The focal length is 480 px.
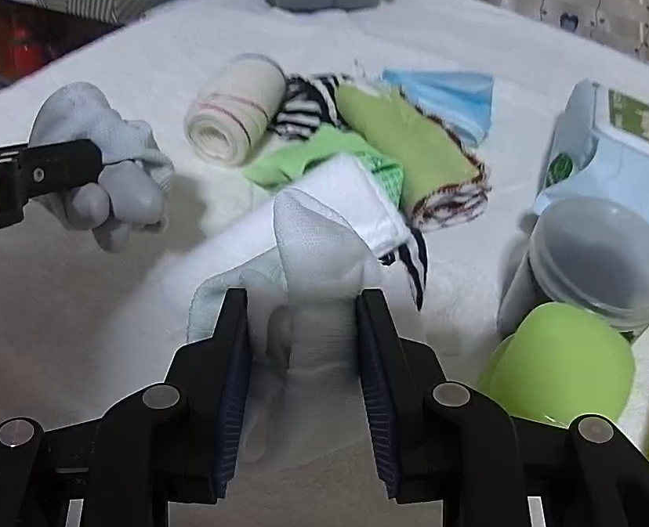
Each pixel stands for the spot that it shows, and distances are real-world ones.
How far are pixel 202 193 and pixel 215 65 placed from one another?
0.554ft

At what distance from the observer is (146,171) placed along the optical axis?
18.9cm

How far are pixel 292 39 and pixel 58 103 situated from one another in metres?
0.294

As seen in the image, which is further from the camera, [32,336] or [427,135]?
[427,135]

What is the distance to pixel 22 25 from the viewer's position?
0.824 metres

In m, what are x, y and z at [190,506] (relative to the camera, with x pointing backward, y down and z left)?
(-0.160, 0.093, 0.047)

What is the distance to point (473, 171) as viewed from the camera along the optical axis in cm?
24.9

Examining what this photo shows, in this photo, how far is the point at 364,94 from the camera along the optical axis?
0.921 ft

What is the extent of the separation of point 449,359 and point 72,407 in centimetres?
16.4

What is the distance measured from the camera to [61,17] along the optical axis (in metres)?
0.895

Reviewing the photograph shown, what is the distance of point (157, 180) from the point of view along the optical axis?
0.633 ft

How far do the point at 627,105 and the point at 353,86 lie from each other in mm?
178

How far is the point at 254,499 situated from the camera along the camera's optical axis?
164 mm

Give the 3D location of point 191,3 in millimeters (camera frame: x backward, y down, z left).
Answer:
(-486, -298, 154)

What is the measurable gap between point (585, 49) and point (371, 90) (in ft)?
1.154

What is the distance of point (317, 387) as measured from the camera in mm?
108

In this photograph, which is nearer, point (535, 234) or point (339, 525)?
point (339, 525)

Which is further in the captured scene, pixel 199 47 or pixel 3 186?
pixel 199 47

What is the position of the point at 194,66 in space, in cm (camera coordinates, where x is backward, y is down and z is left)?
(-37.8, -16.7, 11.1)

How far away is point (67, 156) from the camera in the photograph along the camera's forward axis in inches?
6.33

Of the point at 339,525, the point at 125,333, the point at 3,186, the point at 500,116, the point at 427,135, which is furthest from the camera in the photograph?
the point at 500,116

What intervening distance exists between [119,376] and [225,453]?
138mm

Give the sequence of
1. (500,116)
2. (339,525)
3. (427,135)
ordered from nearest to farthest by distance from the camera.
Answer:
(339,525) → (427,135) → (500,116)
